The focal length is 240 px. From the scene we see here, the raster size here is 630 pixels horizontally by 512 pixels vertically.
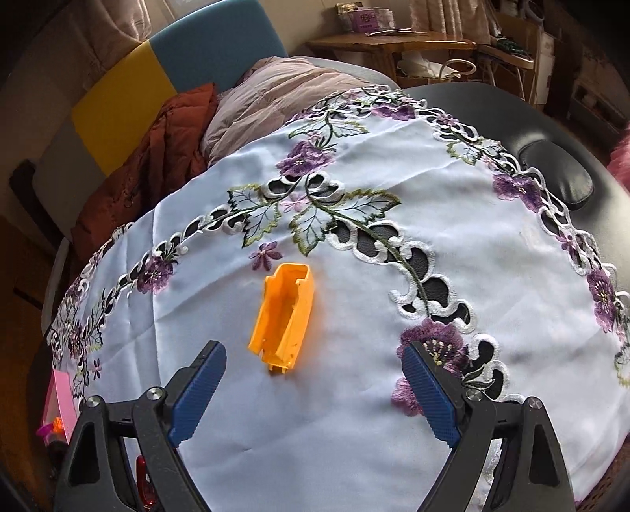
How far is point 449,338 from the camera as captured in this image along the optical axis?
129 mm

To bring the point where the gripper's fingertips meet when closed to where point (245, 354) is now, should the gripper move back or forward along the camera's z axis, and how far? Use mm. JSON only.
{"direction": "forward", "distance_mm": 34}

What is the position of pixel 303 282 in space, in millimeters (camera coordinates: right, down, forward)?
(-6, 4, 152)

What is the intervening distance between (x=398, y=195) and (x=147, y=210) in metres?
0.553

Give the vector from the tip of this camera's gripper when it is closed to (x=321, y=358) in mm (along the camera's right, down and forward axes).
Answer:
(4, 16, 20)

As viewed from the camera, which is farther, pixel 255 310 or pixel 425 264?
pixel 255 310

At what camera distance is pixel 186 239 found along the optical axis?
0.237 m

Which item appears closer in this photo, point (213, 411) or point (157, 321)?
point (213, 411)

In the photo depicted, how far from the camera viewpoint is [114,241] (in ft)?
1.020

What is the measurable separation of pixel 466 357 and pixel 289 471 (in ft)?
0.430

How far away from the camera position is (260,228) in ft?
0.699

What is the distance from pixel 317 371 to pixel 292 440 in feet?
0.162

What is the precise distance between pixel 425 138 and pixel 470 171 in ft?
0.224

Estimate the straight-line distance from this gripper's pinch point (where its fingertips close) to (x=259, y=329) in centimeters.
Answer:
3.8

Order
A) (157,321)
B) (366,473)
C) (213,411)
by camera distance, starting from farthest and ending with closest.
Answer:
(157,321) → (213,411) → (366,473)

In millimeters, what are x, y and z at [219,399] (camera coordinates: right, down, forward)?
(-69, 91, 151)

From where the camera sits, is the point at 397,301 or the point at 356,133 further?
the point at 356,133

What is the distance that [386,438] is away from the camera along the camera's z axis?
0.370 feet

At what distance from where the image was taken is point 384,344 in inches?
5.56

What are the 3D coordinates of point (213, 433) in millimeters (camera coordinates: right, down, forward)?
(-73, 115, 138)

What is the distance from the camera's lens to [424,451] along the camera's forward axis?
102 mm

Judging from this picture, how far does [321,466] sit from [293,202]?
0.212 m

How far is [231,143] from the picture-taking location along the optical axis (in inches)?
14.80

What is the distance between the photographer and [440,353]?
127mm

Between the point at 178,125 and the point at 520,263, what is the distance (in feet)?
2.052

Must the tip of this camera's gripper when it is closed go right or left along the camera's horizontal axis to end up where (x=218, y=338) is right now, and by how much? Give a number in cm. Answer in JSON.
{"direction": "left", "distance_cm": 7.5}

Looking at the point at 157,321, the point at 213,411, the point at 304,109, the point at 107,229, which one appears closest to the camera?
the point at 213,411
